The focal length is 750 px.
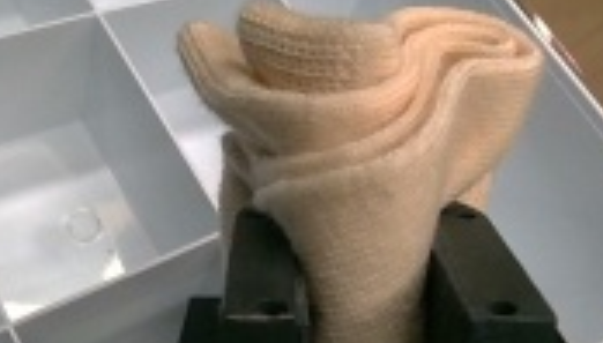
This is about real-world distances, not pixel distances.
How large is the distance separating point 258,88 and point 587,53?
1.097 ft

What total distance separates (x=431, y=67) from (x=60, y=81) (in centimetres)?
17.6

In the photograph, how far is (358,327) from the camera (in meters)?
0.087

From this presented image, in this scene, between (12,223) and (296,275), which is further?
(12,223)

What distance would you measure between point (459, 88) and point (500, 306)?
0.028 meters

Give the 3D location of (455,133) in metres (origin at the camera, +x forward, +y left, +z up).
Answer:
(0.095, -0.019, 0.005)

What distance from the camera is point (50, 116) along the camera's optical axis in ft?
0.837

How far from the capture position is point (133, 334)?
22.2cm

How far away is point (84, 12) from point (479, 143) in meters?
0.165

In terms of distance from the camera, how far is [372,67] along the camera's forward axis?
8.6 centimetres

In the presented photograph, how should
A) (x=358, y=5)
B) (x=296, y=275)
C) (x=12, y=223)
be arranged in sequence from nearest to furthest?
(x=296, y=275)
(x=12, y=223)
(x=358, y=5)

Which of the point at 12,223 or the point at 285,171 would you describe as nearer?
the point at 285,171

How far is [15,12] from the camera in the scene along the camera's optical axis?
281 millimetres

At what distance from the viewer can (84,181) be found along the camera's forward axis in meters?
0.255

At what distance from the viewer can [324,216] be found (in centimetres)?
8.5

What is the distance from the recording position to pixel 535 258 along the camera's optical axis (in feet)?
0.898

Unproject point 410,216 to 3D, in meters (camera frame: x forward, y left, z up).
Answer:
(0.086, -0.012, -0.005)

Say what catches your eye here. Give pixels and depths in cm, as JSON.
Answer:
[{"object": "beige rolled knit sock", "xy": [376, 164], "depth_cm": 8.4}]
